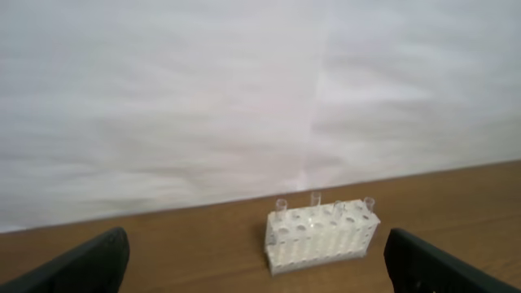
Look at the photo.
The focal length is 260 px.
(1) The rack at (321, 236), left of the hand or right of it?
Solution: Right, as far as I can tell.
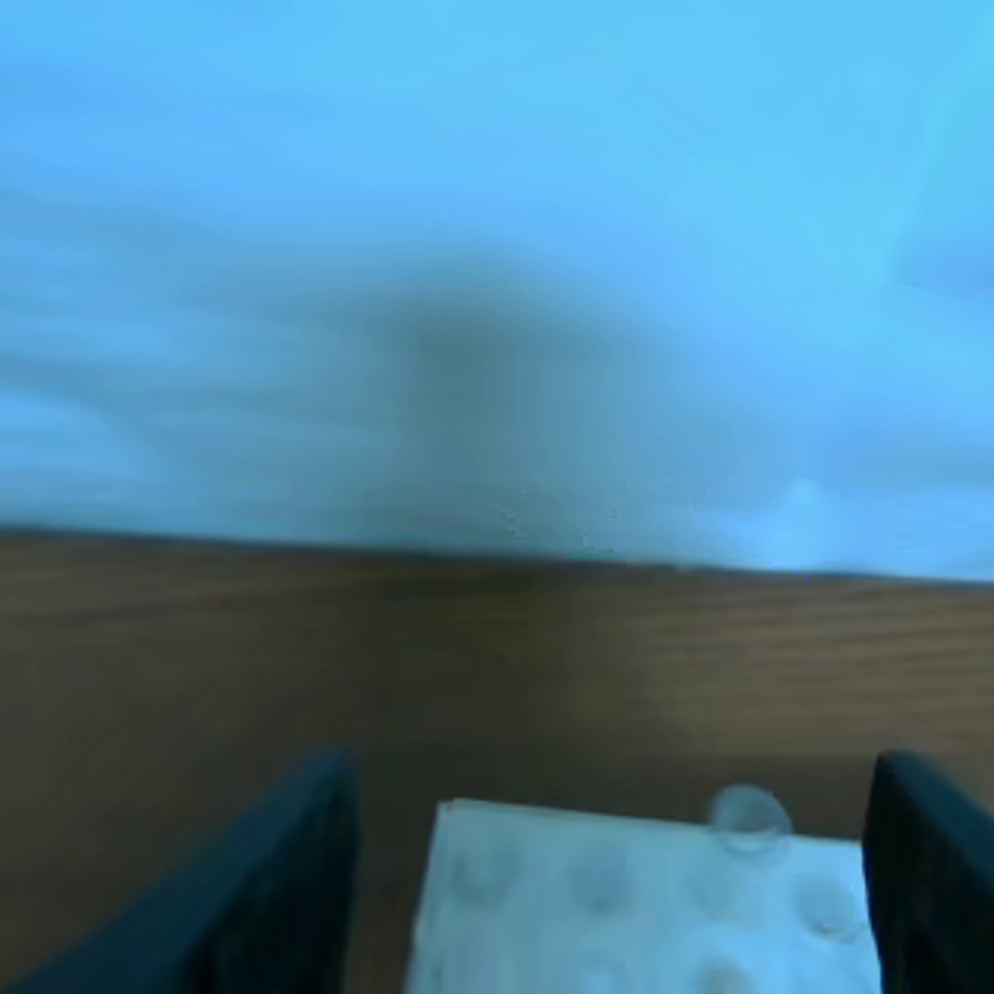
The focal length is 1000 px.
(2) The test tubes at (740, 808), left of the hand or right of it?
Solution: Right, as far as I can tell.
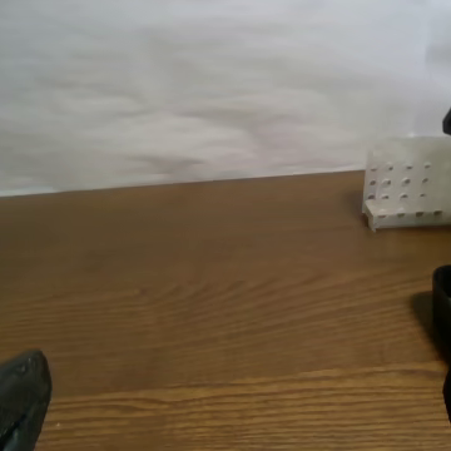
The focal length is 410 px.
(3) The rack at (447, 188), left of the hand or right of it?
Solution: Right, as far as I can tell.
